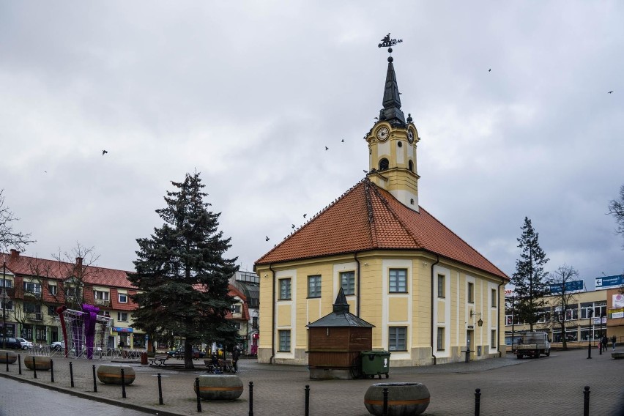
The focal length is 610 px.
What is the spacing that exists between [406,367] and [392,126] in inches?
690

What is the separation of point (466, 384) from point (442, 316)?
14.6 meters

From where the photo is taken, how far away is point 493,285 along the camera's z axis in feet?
150

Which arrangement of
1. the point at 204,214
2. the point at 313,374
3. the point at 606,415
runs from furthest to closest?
1. the point at 204,214
2. the point at 313,374
3. the point at 606,415

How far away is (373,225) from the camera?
35.2 meters

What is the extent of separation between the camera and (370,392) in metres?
13.6

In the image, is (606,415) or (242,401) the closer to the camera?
(606,415)

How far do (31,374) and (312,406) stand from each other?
14.1 m

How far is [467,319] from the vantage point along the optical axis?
39438 mm

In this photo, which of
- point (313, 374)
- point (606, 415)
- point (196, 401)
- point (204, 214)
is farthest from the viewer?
point (204, 214)

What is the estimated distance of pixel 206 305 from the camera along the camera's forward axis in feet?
107

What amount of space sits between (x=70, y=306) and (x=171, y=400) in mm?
41601

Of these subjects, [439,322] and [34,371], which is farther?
[439,322]

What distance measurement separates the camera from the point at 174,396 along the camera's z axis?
709 inches

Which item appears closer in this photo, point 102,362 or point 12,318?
point 102,362

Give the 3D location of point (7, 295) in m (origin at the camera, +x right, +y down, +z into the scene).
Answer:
(-31.79, 9.14, 64.12)

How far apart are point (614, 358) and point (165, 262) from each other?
26081mm

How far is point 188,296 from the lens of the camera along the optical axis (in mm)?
32312

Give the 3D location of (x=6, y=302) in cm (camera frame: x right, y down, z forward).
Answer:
(-3109, 957, 6241)

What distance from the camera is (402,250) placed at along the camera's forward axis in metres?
33.3

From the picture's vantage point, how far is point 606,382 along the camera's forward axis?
20.3 metres

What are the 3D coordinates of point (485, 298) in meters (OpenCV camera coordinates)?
(12.24, 6.39, 43.38)

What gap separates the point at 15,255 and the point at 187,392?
6061 centimetres
